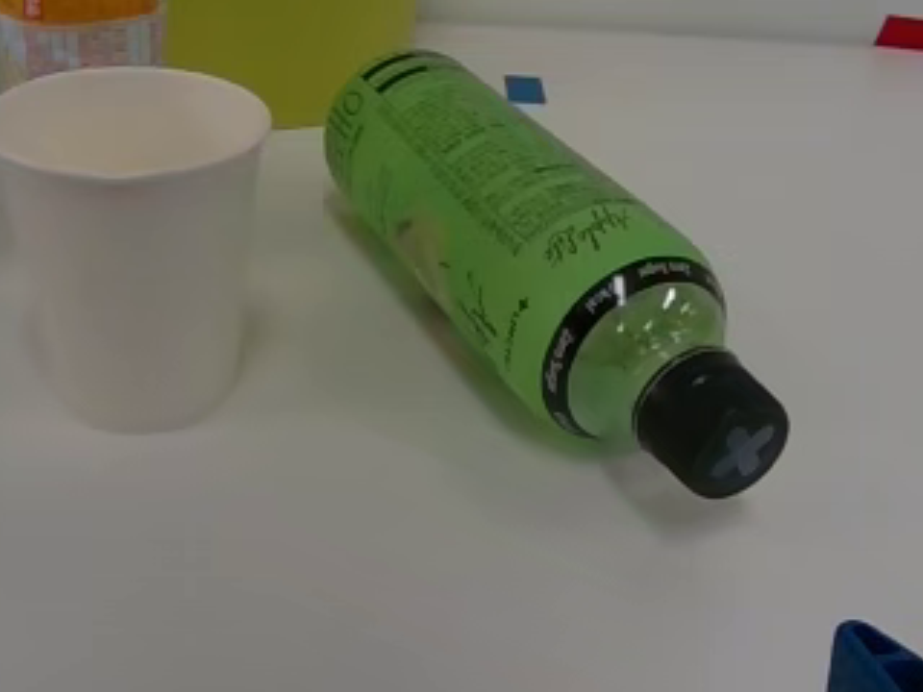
check: width of the green-label bottle at pixel x=575, y=295 < 2.4cm? (Y/N)
Answer: N
Estimate the distance that separates the green-label bottle at pixel x=575, y=295 and the white paper cup at pixel x=134, y=226.
Answer: Approx. 10.9cm
Find the distance between the green-label bottle at pixel x=575, y=295 and the camera.
Answer: Approx. 28.4cm
